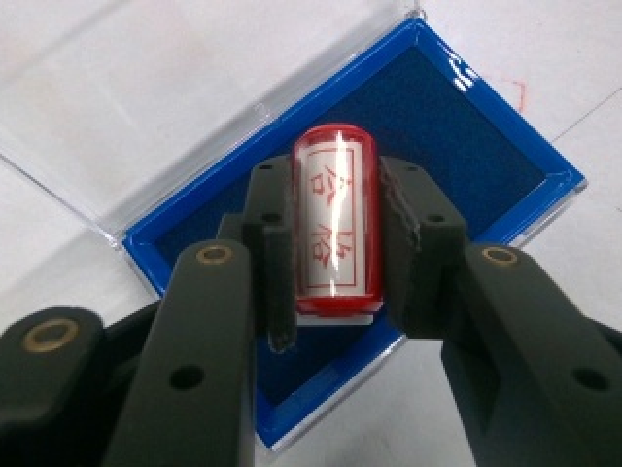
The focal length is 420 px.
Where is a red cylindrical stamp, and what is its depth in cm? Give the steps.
Location: (335, 150)
Endpoints: (333, 125), (339, 315)
Size in the image = √((339 - 333)² + (315 - 125)²) = 190 px
Physical size ≈ 4.7 cm
Distance from the camera = focal length × physical size / size in the image = 420 × 4.7 / 190 = 10.4 cm
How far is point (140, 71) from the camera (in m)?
0.172
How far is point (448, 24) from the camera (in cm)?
17.1
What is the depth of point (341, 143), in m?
0.106
